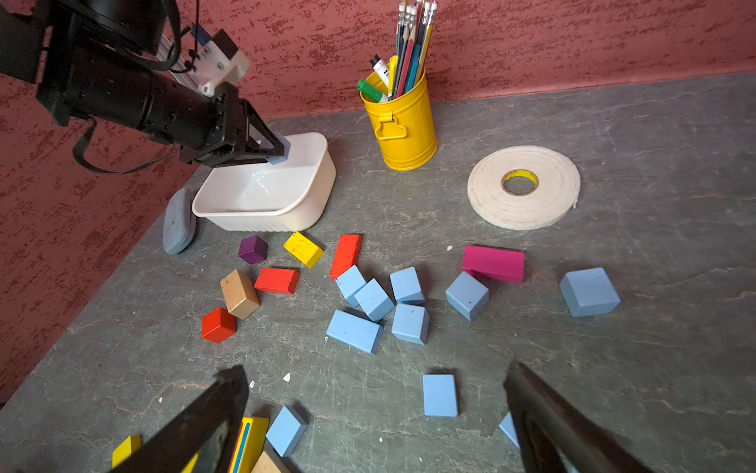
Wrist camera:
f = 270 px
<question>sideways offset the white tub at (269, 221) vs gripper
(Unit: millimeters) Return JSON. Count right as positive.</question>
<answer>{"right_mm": -158}</answer>
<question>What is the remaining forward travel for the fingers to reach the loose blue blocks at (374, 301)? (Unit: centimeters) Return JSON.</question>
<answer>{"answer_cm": 16.6}</answer>
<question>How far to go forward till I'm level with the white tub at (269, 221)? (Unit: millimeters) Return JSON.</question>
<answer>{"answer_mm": 300}</answer>
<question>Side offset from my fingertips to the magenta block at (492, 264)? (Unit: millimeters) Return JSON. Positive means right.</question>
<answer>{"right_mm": 127}</answer>
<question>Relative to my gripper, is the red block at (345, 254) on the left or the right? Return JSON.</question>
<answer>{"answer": "left"}</answer>
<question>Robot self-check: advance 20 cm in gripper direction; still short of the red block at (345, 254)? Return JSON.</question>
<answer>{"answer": true}</answer>
